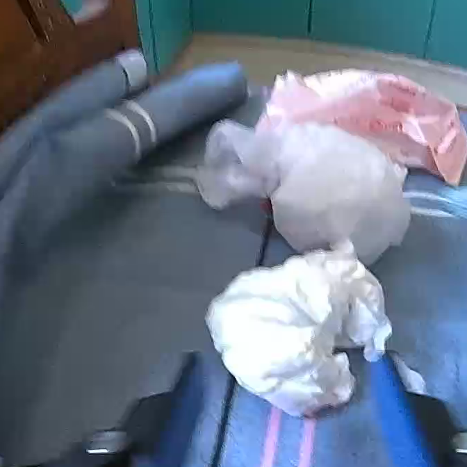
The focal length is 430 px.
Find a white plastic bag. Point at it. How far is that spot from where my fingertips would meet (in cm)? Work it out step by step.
Where the fingertips would meet: at (286, 367), depth: about 13.1 cm
White plastic bag: at (279, 324), depth: about 15.2 cm
Forward = object depth - fingertip depth = 15.2 - 13.1 = 2.1 cm
Right of the fingertips: about -0.3 cm
Down from the fingertips: about -1.0 cm
Distance = sqrt(forward^2 + right^2 + down^2) = sqrt(2.1^2 + (-0.3)^2 + (-1.0)^2) = 2.3 cm
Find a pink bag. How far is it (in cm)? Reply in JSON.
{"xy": [418, 129], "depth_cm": 25.0}
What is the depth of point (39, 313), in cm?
18.6
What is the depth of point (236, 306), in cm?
15.6
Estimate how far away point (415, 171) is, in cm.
27.0
